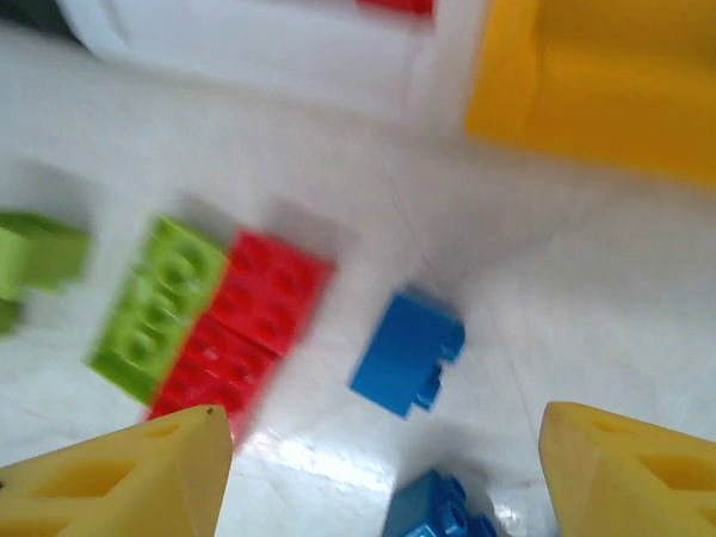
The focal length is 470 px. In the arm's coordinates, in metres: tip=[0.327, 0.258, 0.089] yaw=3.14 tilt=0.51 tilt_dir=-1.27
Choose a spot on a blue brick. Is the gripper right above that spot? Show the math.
Blue brick: pixel (420, 333)
Spot straight below the gripper: (406, 379)
Gap right in the picture ≈ 0.004 m
Gap up in the picture ≈ 0.013 m
Picture right, in the arm's axes = (cos(yaw), sin(yaw)) = (cos(3.14), sin(3.14)) = (-1.000, 0.002)
Picture up, in the arm's axes = (-sin(yaw), cos(yaw)) = (-0.002, -1.000)
Move = gap right · picture right + gap up · picture up = 0.004 · (-1.000, 0.002) + 0.013 · (-0.002, -1.000) = (-0.004, -0.013) m
Target = tip + move = (0.327, 0.258) + (-0.004, -0.013) = (0.323, 0.245) m
Length of the move = √((-0.004)² + (-0.013)²) = 0.014 m
Lined up (within 0.02 m)? 0.014 < 0.02, so yes
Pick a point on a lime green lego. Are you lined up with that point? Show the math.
Lime green lego: pixel (171, 286)
Spot straight below the gripper: (406, 379)
Gap right in the picture ≈ -0.085 m
Gap up in the picture ≈ 0.026 m
Picture right, in the arm's axes = (cos(yaw), sin(yaw)) = (cos(3.14), sin(3.14)) = (-1.000, 0.002)
Picture up, in the arm's axes = (-sin(yaw), cos(yaw)) = (-0.002, -1.000)
Move = gap right · picture right + gap up · picture up = -0.085 · (-1.000, 0.002) + 0.026 · (-0.002, -1.000) = (0.085, -0.026) m
Target = tip + move = (0.327, 0.258) + (0.085, -0.026) = (0.412, 0.232) m
Length of the move = √(0.085² + (-0.026)²) = 0.089 m
Lined up (within 0.02 m)? 0.089 ≥ 0.02, so no
